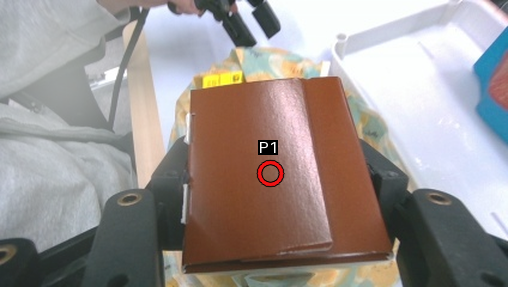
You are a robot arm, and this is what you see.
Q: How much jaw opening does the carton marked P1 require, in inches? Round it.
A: 2 inches
